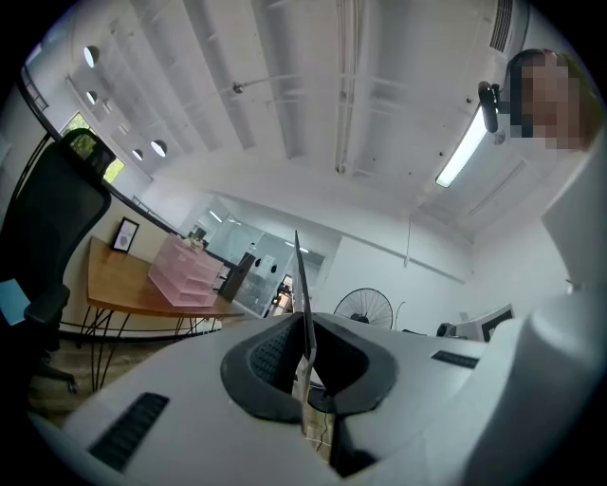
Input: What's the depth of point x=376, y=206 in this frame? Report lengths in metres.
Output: Roughly 2.24 metres from the viewpoint.
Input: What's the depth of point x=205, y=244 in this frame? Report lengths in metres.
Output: Roughly 3.92 metres from the viewpoint.
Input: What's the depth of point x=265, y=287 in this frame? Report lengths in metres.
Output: Roughly 3.90 metres from the viewpoint.
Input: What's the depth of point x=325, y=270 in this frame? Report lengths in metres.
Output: Roughly 3.96 metres from the viewpoint.
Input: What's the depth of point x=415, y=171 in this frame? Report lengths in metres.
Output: Roughly 1.88 metres from the viewpoint.
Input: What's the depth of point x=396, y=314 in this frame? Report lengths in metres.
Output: Roughly 1.61 metres from the viewpoint.
